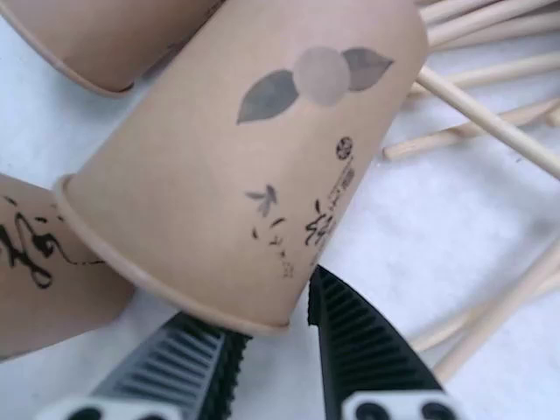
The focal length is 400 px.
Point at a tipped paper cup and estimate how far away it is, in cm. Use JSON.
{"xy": [236, 167], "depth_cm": 8.7}
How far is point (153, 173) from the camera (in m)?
0.087
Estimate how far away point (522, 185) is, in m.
0.127
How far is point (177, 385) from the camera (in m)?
0.082
